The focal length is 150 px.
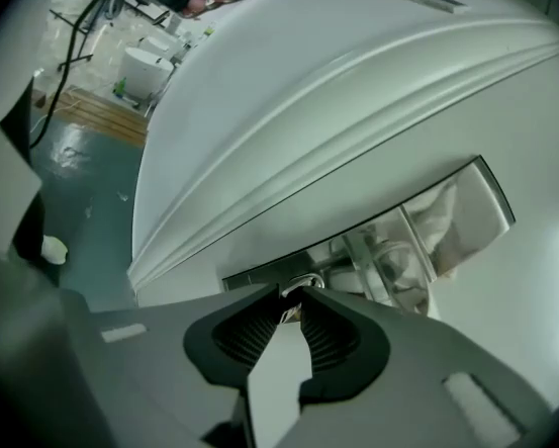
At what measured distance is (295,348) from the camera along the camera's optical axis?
0.14 metres

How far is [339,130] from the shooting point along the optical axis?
128 mm

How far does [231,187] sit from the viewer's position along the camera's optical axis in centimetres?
20.2

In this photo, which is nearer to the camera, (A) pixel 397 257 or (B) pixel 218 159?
(A) pixel 397 257

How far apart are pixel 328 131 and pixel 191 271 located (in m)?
0.32

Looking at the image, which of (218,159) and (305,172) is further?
(218,159)

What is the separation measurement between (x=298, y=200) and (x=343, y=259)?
0.240 ft

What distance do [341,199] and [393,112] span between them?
10.2cm

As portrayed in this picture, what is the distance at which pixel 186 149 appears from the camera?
0.29 m

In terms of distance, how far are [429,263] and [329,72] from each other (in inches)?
8.10

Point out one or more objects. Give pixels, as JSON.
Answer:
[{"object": "small metal key", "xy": [290, 315]}, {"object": "plate", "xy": [451, 222]}]

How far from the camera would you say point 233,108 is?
0.23 metres

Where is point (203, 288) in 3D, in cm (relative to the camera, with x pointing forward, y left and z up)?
(24.7, 13.3, -11.4)

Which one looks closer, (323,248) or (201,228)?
(323,248)

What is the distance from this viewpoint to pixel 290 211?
0.16 m

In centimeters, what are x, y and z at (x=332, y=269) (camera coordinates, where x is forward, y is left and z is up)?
(12.8, -4.6, -4.0)

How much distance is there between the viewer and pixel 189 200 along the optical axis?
0.867ft

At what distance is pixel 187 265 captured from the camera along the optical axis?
0.28 meters
